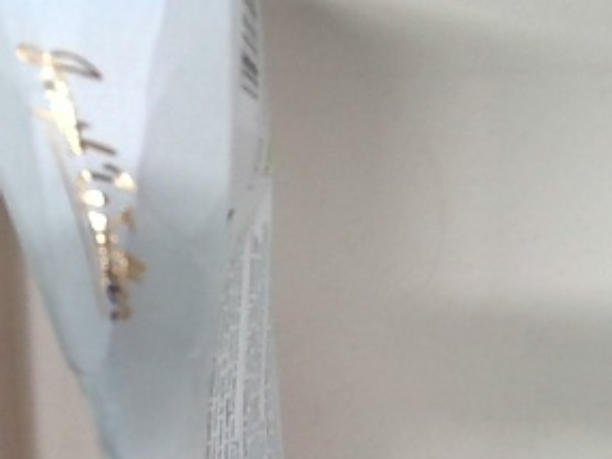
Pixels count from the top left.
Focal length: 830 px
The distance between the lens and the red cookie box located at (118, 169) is 3 in.
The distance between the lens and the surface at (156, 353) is 4 in.
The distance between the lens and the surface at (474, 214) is 9 in.
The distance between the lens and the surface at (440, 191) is 9 in.
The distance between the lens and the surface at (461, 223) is 9 in.
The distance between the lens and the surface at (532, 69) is 9 in.
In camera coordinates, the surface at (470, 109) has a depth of 9 in.
